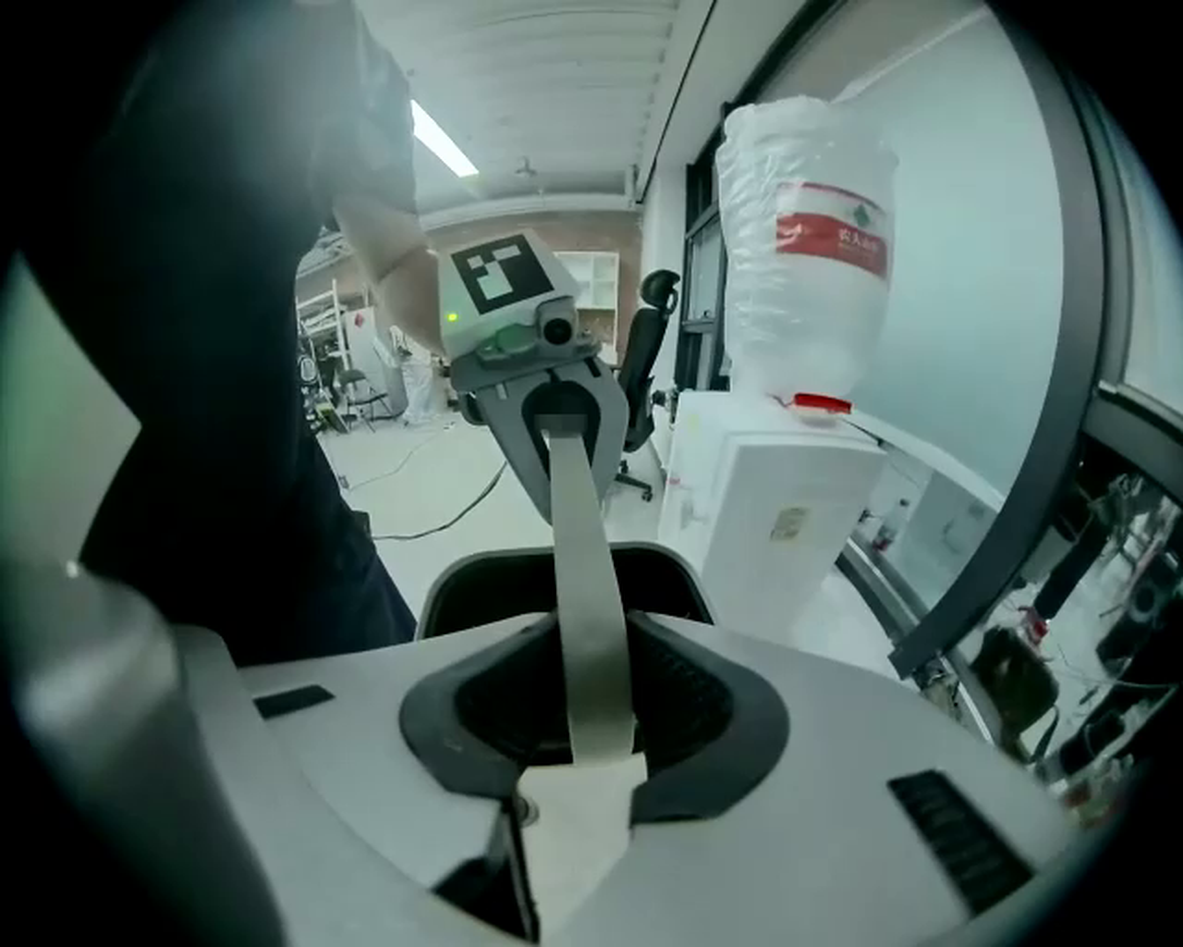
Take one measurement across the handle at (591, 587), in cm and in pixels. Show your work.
True span ≈ 2.4 cm
Endpoints: (556, 591), (617, 585)
Span in the image = √((617 - 556)² + (591 - 585)²) = 61 px
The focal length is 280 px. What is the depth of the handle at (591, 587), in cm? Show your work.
Distance = focal length × true span / span in the image = 280 × 2.4 / 61 = 11.0 cm
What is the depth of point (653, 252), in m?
2.126
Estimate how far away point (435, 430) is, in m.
2.718
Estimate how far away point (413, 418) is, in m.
3.077
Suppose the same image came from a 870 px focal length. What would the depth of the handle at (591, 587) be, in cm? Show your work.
Distance = focal length × true span / span in the image = 870 × 2.4 / 61 = 34.2 cm
